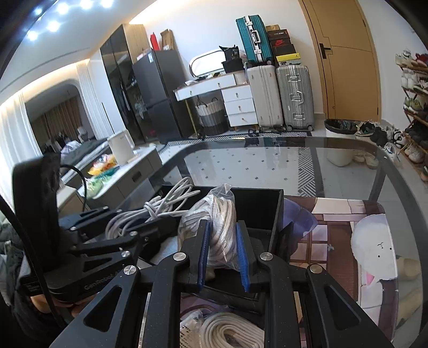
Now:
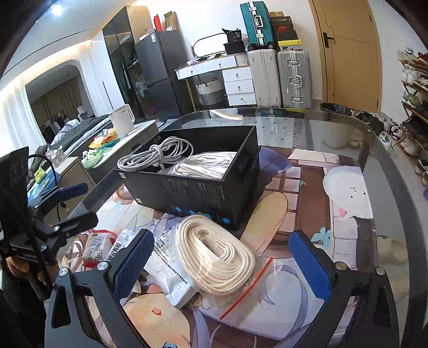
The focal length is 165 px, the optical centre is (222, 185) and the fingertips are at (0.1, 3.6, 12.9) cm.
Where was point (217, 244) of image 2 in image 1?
[246, 341]
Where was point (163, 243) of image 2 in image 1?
[183, 334]
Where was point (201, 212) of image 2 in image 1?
[224, 305]
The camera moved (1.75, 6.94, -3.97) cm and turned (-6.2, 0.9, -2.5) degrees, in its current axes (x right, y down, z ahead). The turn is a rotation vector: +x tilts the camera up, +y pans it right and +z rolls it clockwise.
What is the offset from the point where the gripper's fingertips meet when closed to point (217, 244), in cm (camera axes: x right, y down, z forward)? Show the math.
In image 1: (246, 341)
Lens distortion: too large to triangulate
Depth by eye ≈ 14.2 cm
Right of the camera ≈ -0.4 cm
Down from the camera ≈ 5.3 cm
From the fingertips = (right, down, depth) − fingertips = (-0.4, 5.3, 14.2) − (0.1, 3.6, 12.9) = (-0.5, 1.7, 1.3) cm
Is that point where the fingertips would close? no
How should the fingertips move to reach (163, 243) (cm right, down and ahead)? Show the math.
In image 1: (183, 334)
Lens distortion: too large to triangulate
Depth by eye ≈ 16.2 cm
Right of the camera ≈ -6.3 cm
Down from the camera ≈ 6.2 cm
From the fingertips = (right, down, depth) − fingertips = (-6.3, 6.2, 16.2) − (0.1, 3.6, 12.9) = (-6.4, 2.6, 3.3) cm
Is that point where the fingertips would close? no
